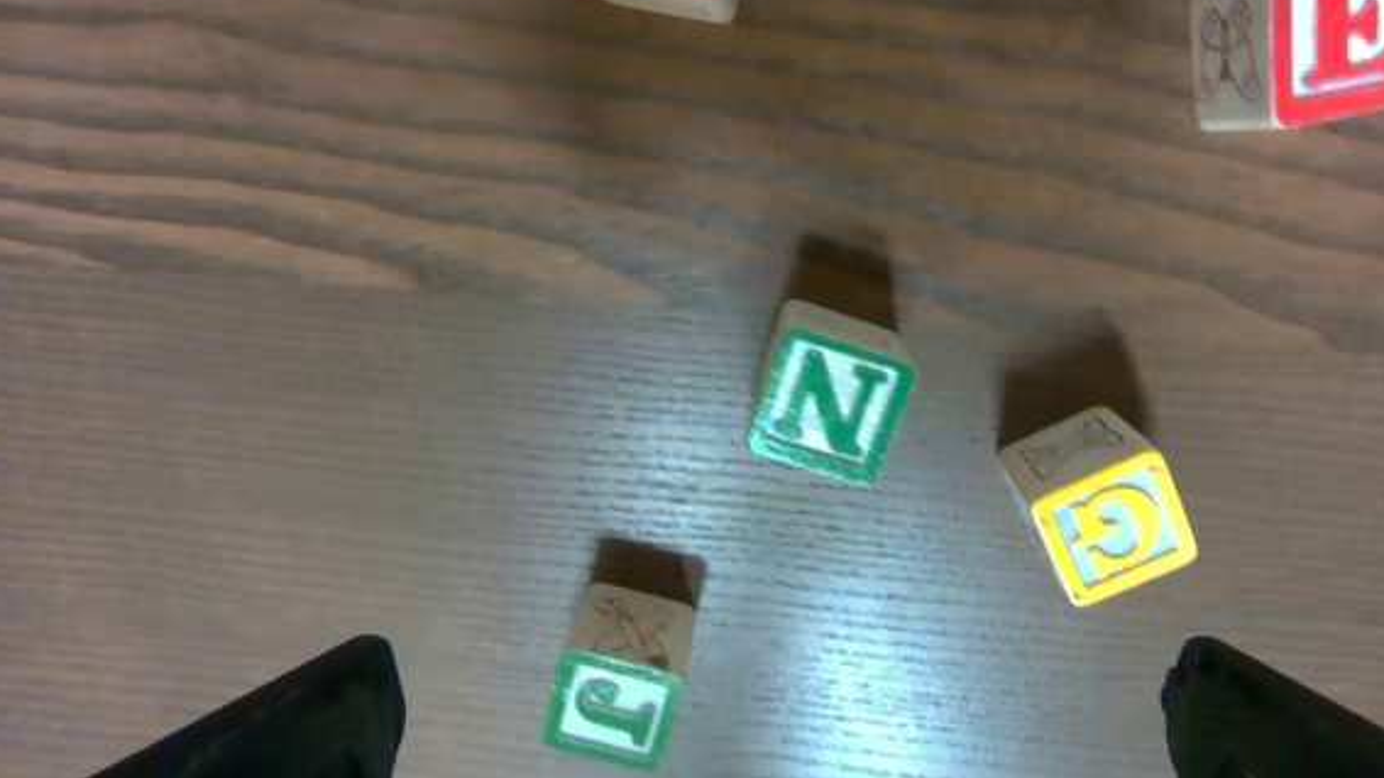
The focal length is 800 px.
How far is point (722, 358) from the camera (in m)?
0.195
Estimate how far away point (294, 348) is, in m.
0.196
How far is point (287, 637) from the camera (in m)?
0.222
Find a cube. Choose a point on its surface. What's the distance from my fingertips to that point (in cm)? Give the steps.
Where the fingertips would meet: pixel (768, 683), depth ≈ 9.5 cm
Cube: pixel (1089, 473), depth ≈ 17.2 cm
Ahead = object depth − fingertip depth = 17.2 − 9.5 = 7.7 cm
Right of the fingertips ≈ 6.9 cm
Down from the fingertips ≈ -1.8 cm
Total distance = √(ahead² + right² + down²) = √(7.7² + 6.9² + (-1.8)²) = 10.5 cm
